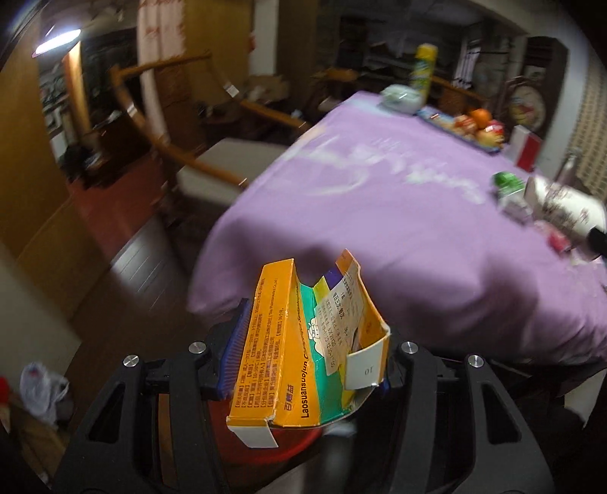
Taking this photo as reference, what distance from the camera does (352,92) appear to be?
2000mm

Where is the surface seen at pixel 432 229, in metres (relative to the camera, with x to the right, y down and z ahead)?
(0.136, -0.014, 0.221)

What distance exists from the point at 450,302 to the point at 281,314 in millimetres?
158

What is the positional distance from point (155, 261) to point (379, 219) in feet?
4.256

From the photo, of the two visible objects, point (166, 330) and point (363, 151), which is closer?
point (363, 151)

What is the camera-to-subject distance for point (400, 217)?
23.0 cm

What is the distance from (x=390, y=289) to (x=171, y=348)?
973 mm

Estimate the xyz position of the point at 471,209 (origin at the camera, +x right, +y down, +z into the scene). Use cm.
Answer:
(24.6, -4.9, 27.7)

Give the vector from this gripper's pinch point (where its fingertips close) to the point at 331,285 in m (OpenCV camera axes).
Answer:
(0.016, -0.010, 0.003)

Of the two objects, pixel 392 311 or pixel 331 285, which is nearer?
pixel 331 285

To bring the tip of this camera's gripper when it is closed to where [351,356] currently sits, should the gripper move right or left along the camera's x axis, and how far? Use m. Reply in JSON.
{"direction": "right", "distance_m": 0.019}

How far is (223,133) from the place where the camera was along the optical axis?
4.920ft

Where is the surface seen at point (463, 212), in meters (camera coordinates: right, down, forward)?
(0.221, -0.042, 0.268)

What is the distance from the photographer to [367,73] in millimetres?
2934

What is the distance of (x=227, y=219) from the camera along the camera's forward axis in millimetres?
210

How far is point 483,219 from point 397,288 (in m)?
0.210

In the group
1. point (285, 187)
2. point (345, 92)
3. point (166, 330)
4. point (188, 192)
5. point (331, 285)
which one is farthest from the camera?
point (345, 92)

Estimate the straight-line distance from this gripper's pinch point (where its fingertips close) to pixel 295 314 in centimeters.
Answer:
1.9

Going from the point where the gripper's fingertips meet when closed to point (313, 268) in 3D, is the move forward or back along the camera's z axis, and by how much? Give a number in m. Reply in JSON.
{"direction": "forward", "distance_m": 0.069}

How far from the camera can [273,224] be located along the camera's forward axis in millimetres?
206

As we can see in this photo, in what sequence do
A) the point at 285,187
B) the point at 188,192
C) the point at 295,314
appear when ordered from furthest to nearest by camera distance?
the point at 188,192, the point at 285,187, the point at 295,314

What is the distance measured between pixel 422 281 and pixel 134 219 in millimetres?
2003

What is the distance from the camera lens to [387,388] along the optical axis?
6.2 centimetres

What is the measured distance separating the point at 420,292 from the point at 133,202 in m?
2.273

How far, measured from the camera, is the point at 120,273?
104.6cm

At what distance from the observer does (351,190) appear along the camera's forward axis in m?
0.258
